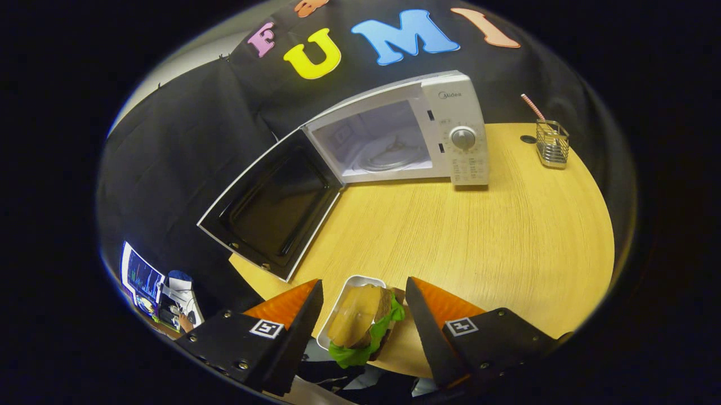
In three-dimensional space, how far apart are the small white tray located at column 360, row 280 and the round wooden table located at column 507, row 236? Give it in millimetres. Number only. 244
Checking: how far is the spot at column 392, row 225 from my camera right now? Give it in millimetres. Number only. 356
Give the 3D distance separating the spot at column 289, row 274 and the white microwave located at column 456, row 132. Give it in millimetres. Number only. 444
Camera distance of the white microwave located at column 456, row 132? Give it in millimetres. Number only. 245
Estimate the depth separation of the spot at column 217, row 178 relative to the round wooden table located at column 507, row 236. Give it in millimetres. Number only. 565
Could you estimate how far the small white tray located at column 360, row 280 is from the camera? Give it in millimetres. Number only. 253
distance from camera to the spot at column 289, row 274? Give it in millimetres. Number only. 350
